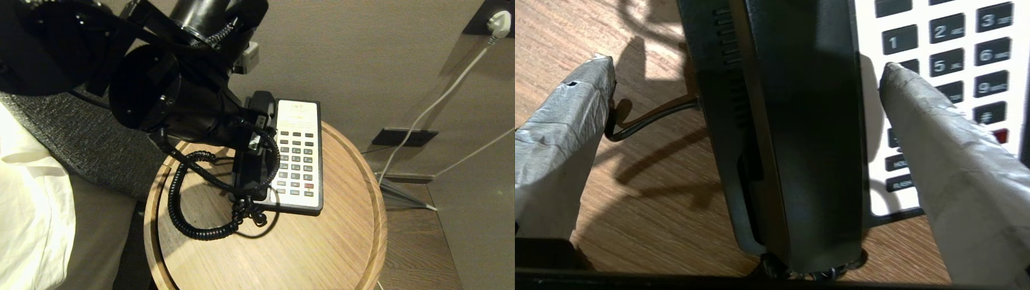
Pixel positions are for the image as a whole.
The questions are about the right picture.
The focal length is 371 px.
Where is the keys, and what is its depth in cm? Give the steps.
Location: (951, 27)
Endpoints: (930, 32), (963, 24)
Apparent size = √((963 − 930)² + (32 − 24)²) = 34 px
Physical size ≈ 1.2 cm
Distance = focal length × physical size ÷ apparent size = 371 × 1.2 ÷ 34 = 13.1 cm
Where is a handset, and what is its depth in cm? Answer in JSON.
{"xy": [798, 79], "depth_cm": 12.3}
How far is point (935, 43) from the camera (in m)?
0.134
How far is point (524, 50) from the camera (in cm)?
19.0
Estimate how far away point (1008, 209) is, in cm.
7.8
